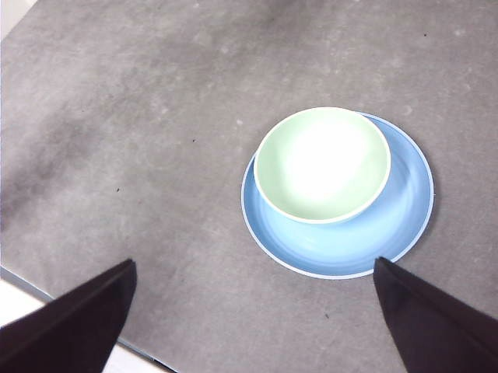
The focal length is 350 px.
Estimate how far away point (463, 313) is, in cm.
8.3
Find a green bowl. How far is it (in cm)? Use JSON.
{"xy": [322, 162], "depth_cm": 42.2}
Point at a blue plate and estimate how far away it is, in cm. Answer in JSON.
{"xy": [339, 250], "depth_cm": 36.6}
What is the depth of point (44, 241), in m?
0.469
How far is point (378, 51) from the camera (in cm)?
47.8
